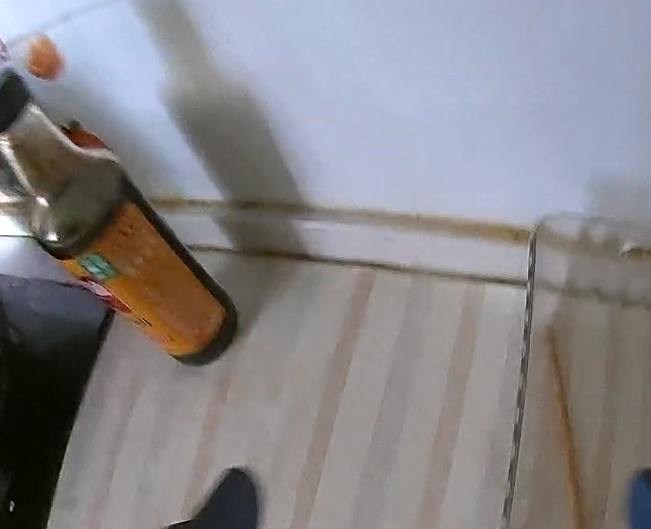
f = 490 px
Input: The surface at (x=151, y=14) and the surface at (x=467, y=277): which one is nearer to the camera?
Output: the surface at (x=151, y=14)
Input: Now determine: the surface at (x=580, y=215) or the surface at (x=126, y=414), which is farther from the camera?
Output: the surface at (x=126, y=414)
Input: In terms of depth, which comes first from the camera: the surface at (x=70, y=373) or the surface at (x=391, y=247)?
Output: the surface at (x=391, y=247)
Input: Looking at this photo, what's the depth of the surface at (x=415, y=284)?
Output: approx. 33.2 cm
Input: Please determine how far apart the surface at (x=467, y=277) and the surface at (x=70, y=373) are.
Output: approx. 33.6 cm
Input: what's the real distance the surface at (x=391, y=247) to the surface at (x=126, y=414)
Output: approx. 23.5 cm
